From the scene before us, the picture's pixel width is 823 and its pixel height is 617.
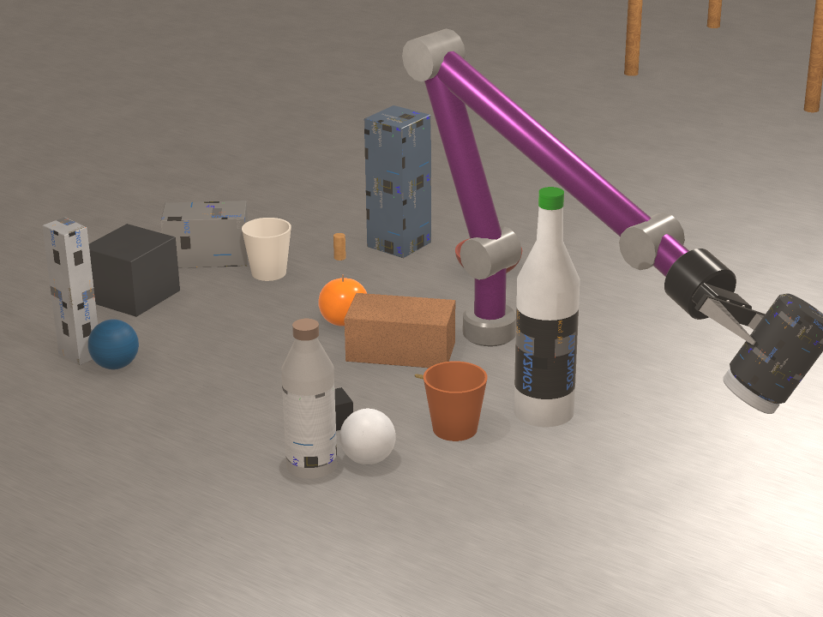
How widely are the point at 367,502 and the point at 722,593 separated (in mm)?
416

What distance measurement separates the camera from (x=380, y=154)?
2.343m

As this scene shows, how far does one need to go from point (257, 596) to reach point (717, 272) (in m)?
0.667

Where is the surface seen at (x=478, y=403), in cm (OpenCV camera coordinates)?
(8.2, 11.5, 191.1)

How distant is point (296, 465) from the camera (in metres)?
1.855

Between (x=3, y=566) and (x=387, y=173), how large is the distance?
2.947 ft

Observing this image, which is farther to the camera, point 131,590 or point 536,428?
point 536,428

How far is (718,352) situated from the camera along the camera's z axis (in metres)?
2.123

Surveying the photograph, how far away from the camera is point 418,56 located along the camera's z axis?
2.043 m

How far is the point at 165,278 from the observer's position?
89.23 inches

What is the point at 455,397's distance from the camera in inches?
74.32

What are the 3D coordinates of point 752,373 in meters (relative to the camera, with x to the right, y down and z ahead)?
(0.390, 0.074, 1.800)

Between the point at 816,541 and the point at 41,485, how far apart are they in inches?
35.08

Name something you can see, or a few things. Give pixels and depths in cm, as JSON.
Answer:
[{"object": "box", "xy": [70, 287], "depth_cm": 205.3}, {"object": "ball", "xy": [113, 344], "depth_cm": 205.5}]

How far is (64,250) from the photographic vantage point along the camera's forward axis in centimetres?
203.0

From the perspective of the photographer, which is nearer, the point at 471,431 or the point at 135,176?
the point at 471,431

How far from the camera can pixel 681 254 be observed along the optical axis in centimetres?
192.6

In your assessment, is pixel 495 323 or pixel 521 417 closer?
pixel 521 417
